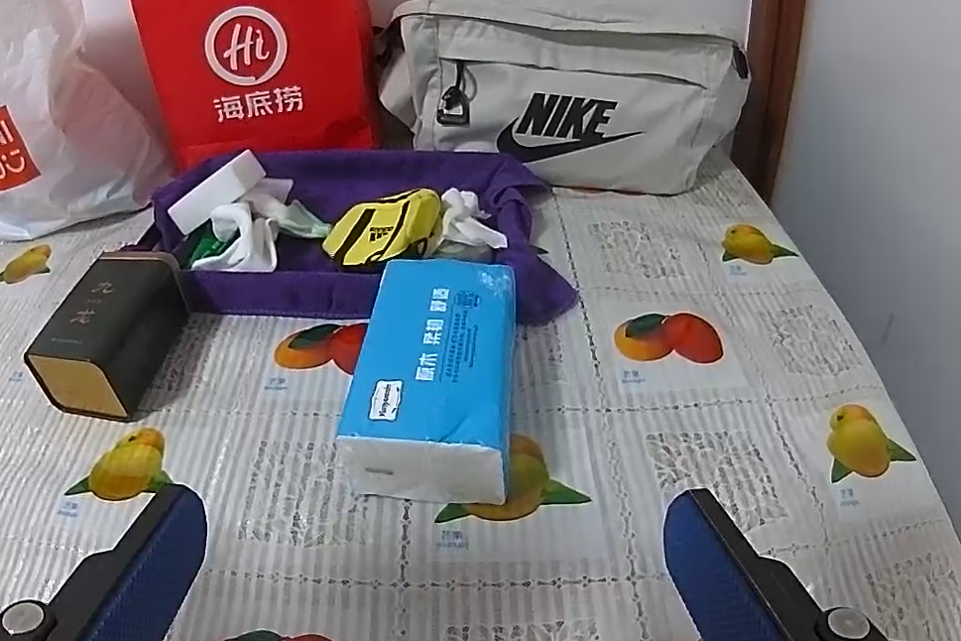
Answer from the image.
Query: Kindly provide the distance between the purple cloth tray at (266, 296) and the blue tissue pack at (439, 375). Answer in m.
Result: 0.192
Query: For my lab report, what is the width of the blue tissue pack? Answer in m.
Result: 0.090
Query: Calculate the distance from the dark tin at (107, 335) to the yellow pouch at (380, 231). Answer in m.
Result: 0.233
